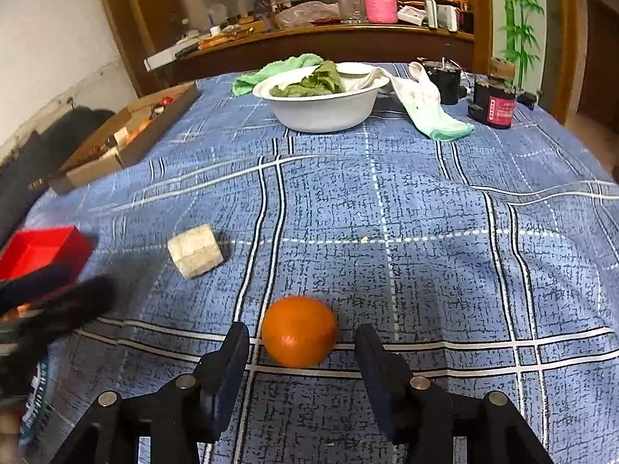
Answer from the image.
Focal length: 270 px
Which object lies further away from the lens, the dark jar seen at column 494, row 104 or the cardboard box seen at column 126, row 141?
the cardboard box

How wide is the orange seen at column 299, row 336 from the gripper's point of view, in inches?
1.4 inches

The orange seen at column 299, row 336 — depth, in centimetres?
11.2 centimetres

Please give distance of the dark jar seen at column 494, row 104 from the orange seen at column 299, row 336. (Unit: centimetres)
33.7 centimetres

